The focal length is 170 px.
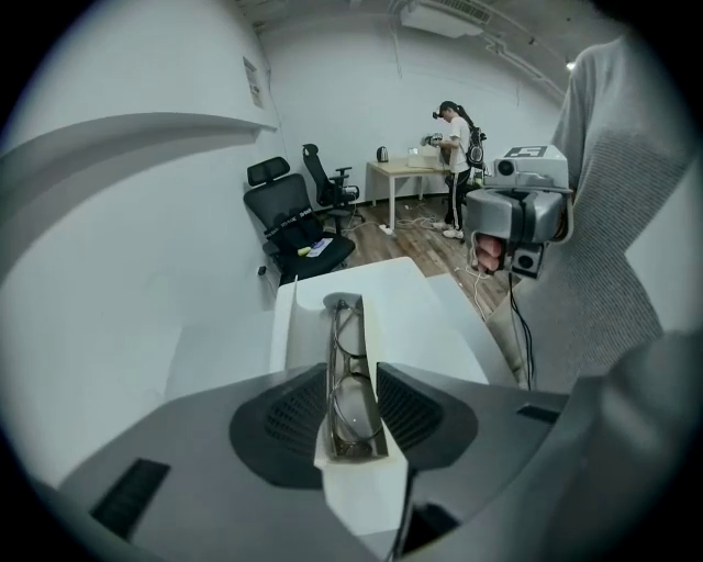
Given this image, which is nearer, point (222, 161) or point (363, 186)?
point (222, 161)

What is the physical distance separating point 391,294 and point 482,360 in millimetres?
330

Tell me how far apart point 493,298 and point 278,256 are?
187.4 centimetres

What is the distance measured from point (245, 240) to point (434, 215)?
2446 mm

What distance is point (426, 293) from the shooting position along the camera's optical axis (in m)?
0.217

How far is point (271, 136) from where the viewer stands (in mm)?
1589

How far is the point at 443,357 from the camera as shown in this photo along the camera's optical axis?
0.526 ft

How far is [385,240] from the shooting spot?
6.411 ft

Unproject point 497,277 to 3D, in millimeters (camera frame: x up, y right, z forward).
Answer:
(35, 1450, 1350)

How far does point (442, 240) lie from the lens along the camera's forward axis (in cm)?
183.0

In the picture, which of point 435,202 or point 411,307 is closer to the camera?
point 411,307

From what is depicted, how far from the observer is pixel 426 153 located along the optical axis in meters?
2.053

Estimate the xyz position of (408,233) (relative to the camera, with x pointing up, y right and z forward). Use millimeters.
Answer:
(606, 712, 2010)

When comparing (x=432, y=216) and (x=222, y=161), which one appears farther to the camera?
(x=432, y=216)

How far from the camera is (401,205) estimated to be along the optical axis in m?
2.574

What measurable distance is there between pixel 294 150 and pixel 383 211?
164.1cm

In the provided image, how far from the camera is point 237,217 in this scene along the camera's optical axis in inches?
39.67

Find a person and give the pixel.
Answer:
[453, 165]
